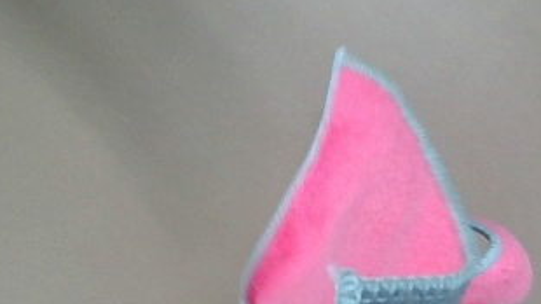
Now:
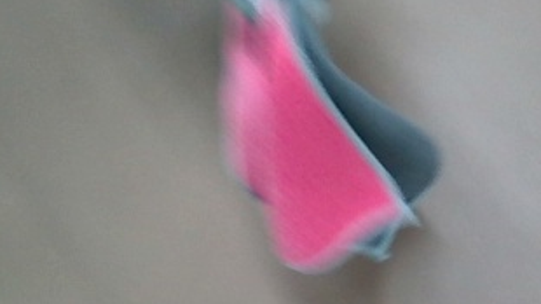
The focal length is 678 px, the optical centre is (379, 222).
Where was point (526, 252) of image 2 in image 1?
out of view
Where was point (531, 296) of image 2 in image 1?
[345, 11]
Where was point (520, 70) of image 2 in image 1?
out of view
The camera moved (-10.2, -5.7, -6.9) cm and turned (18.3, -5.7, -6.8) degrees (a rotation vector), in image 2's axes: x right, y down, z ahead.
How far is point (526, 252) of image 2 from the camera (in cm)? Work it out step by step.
In image 1: out of view, so can't triangulate
Estimated depth: about 62.2 cm
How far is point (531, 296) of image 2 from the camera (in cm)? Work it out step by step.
In image 1: (345, 11)
Lens distortion: small
With the camera's turn undone = (345, 11) rotated by (-18.3, 5.7, 6.8) degrees = (424, 235)
Parallax in x = 424 - 531 = -107 px
Pixels from centre = 424 - 379 = 45 px
Depth = (focal length * move right - pixels from centre * move ahead) / parallax = (678 * (-10.2) - 45 * (-6.9)) / (-107) = (-6915.6 - (-310.5)) / (-107) = -6605.1 / (-107) = 61.7 cm
